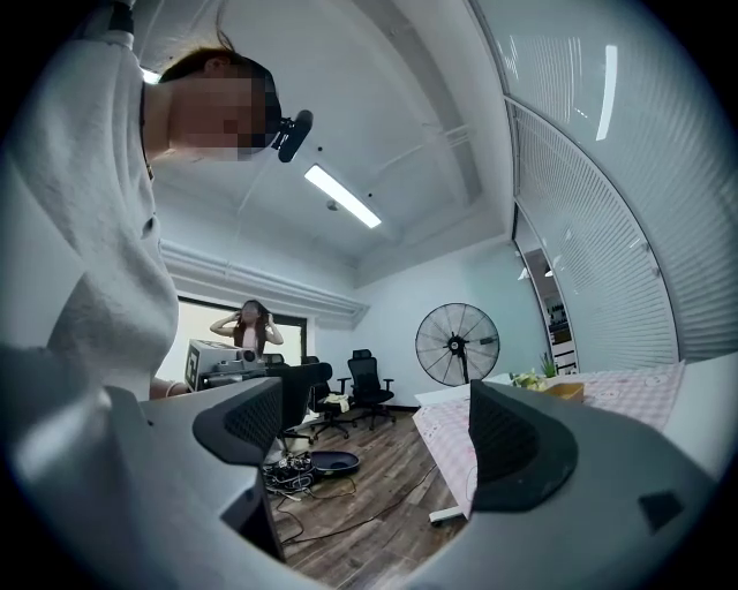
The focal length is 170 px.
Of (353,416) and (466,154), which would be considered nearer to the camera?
(466,154)

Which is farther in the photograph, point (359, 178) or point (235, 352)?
point (359, 178)

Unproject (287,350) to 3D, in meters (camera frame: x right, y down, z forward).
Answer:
(-1.364, 0.917, 2.629)

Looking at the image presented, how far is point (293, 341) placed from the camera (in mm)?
2758

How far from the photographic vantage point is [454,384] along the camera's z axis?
1.45 meters

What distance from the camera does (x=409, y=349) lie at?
2.72 meters

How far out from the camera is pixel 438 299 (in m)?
2.61

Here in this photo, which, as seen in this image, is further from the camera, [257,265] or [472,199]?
[472,199]

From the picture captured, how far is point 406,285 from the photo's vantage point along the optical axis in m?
3.02

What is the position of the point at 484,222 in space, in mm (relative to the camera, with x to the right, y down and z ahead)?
(1817, -1152, 2384)

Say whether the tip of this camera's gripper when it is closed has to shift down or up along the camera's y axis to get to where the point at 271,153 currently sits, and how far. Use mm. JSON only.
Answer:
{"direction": "up", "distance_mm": 1711}

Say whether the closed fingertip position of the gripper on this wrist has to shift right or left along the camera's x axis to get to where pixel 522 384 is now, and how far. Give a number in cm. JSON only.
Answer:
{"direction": "right", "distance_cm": 53.2}

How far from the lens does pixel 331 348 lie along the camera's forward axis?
3049mm

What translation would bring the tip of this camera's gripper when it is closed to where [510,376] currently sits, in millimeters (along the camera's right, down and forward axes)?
(550, 265, 432)

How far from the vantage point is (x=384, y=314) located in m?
3.17

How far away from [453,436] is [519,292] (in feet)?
7.80

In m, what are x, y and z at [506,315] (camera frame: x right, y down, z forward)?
(1.805, 0.269, 1.973)

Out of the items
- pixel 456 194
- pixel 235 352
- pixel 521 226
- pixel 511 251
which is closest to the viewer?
pixel 235 352

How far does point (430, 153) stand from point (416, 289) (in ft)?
6.81

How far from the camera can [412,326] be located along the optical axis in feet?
9.14

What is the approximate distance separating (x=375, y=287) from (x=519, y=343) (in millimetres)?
2580

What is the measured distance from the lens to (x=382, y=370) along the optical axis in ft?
9.70

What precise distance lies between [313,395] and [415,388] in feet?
5.06

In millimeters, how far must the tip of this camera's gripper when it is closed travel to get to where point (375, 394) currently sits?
2672

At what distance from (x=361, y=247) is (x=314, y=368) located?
11.966 ft

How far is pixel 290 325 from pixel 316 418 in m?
1.57

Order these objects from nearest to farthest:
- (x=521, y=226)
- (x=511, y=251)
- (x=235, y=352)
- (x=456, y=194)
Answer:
(x=235, y=352), (x=521, y=226), (x=511, y=251), (x=456, y=194)
